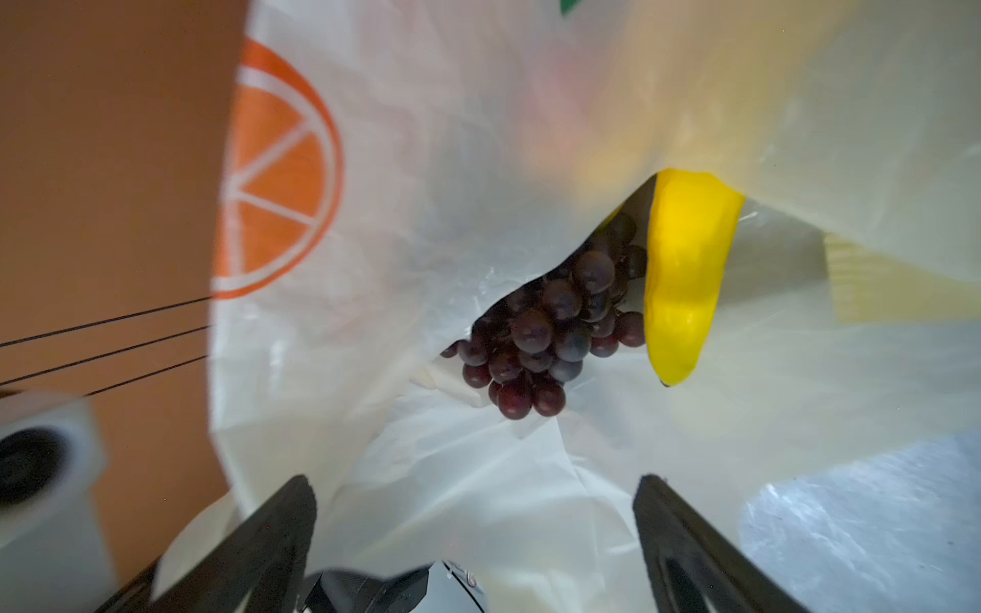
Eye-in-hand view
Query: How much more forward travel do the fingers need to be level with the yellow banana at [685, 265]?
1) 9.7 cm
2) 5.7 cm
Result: 2)
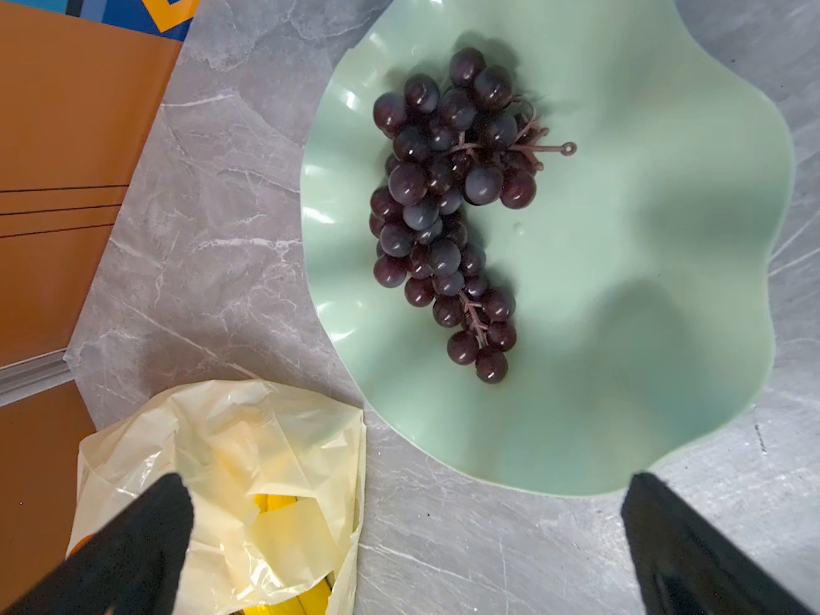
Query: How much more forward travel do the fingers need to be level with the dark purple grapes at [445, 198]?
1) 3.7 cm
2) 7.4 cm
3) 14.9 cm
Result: 3)
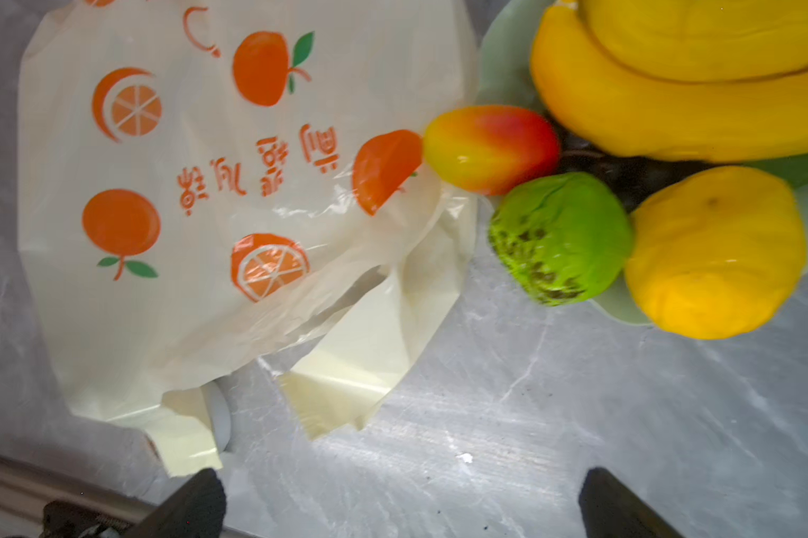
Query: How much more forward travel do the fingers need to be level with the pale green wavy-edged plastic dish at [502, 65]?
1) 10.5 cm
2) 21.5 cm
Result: 2)
